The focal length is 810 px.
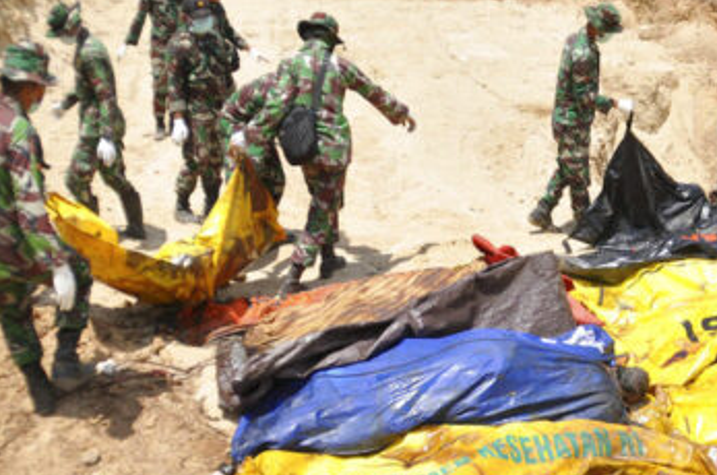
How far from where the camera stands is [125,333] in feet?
16.3

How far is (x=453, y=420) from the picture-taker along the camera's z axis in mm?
3530

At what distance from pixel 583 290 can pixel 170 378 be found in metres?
2.52

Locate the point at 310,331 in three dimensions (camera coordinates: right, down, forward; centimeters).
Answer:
(-24, 50, 432)

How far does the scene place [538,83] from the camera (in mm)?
9910

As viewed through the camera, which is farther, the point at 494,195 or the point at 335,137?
the point at 494,195

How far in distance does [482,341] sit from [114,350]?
87.8 inches

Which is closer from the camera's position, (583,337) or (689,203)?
(583,337)

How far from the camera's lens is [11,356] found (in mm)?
4360

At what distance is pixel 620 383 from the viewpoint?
384cm

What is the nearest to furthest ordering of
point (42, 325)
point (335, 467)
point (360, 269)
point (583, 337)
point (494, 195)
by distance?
point (335, 467)
point (583, 337)
point (42, 325)
point (360, 269)
point (494, 195)

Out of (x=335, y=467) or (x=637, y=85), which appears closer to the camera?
(x=335, y=467)

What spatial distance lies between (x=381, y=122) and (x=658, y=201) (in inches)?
154

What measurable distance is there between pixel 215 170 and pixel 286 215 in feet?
2.78

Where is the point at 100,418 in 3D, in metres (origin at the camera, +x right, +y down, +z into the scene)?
(-1.27, 0.91, 4.20)

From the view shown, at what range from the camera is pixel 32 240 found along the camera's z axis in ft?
12.7

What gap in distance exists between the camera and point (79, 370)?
4297 millimetres

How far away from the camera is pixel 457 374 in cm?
359

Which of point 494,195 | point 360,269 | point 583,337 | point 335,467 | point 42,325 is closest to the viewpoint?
point 335,467

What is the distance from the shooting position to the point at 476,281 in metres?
4.28

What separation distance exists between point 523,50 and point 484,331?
7.96m

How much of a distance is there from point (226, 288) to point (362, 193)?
248 centimetres

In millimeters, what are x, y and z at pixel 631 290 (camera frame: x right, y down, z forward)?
(1702, 326, 4877)
